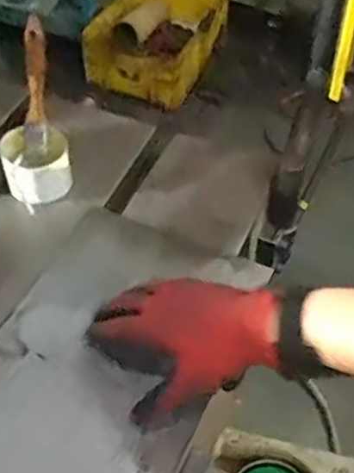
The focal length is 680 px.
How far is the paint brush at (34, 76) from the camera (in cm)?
68.6
